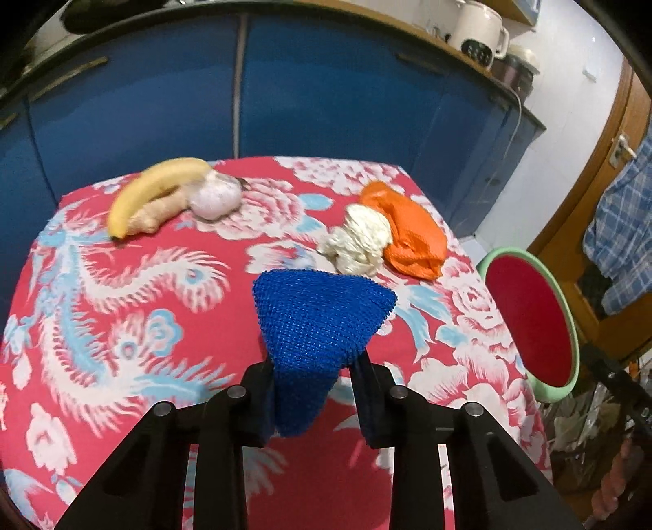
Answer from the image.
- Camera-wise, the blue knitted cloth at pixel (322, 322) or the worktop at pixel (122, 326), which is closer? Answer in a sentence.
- The closer one is the blue knitted cloth.
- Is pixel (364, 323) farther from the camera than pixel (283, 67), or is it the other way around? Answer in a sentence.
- The farther one is pixel (283, 67).
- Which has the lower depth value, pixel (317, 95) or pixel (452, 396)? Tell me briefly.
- Pixel (452, 396), by the look of it.
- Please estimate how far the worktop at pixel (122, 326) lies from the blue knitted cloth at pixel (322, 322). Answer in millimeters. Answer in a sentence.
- They're about 164 mm apart.
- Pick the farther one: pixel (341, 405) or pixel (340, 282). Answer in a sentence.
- Pixel (341, 405) is further away.
